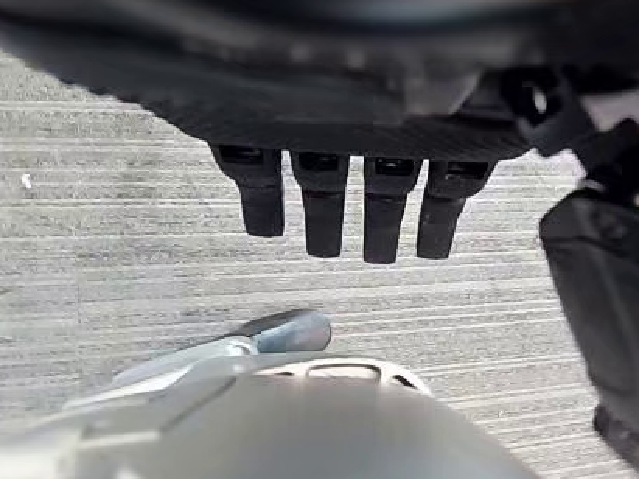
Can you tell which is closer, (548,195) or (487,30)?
(487,30)

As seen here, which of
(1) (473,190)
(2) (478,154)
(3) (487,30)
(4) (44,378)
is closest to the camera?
(3) (487,30)

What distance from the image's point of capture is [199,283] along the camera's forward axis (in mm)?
632

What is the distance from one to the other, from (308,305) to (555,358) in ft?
1.243

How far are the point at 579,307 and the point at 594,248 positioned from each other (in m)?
0.015

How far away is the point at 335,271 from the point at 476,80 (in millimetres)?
590

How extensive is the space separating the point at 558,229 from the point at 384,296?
0.593m

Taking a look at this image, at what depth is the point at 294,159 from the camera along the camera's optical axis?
0.118 m

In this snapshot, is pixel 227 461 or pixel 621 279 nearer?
pixel 621 279

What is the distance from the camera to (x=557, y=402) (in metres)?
0.655

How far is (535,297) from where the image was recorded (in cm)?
66.7

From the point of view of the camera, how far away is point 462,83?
0.211 feet

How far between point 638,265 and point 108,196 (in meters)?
0.654

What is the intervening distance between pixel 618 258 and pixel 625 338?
1.6 cm

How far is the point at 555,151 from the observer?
0.063 meters

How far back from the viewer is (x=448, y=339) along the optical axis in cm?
65.2

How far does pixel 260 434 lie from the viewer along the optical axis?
194 mm

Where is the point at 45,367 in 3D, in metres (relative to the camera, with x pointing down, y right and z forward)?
(0.154, -0.319, 0.617)

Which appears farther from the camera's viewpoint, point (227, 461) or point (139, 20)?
point (227, 461)

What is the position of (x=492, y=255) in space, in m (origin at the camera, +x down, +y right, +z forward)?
(0.024, 0.255, 0.669)

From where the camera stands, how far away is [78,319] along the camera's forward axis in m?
0.622

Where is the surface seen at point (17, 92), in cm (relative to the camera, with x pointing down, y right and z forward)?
(-17.5, -35.6, 64.0)

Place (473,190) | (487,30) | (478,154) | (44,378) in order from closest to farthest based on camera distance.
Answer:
(487,30) < (478,154) < (473,190) < (44,378)
